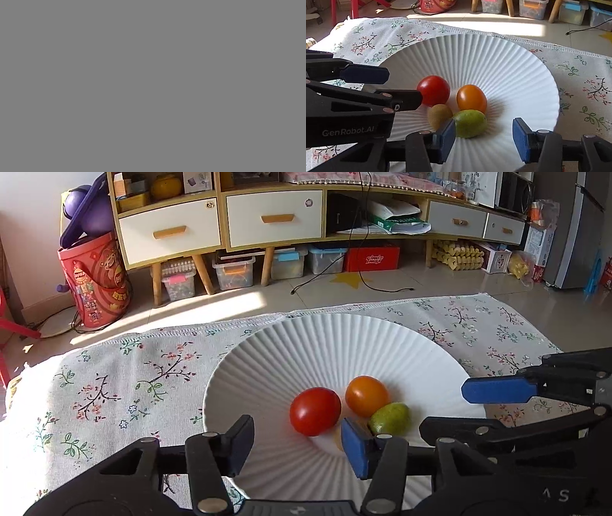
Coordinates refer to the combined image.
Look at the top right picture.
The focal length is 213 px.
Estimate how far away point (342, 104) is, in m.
0.099
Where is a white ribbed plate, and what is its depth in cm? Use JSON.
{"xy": [486, 57], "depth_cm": 27.2}
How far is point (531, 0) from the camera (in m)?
1.068
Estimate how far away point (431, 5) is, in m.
1.196
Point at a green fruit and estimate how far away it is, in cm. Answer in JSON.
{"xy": [470, 123], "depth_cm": 18.9}
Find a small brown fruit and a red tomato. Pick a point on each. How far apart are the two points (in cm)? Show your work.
Small brown fruit: at (439, 115), depth ≈ 20.3 cm
Red tomato: at (433, 91), depth ≈ 21.8 cm
Difference in the image plane ≈ 2.5 cm
Depth difference = 21.8 - 20.3 = 1.5 cm
Distance = √(difference in the image plane² + depth difference²) = √(2.5² + 1.5²) = 2.9 cm
